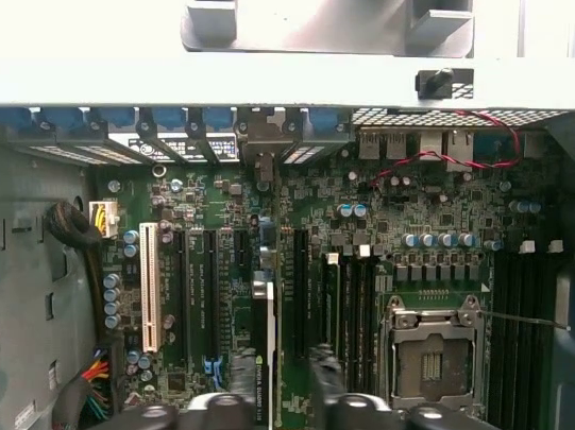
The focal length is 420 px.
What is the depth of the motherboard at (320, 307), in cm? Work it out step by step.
Actual size ≈ 27.2 cm
Endpoints: (106, 321), (493, 297)
Size in the image = √((493 − 106)² + (321 − 297)²) = 388 px
Depth = focal length × actual size / size in the image = 420 × 27.2 / 388 = 29.4 cm
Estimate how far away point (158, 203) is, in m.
0.278
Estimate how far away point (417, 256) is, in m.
0.293
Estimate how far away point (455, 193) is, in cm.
29.0
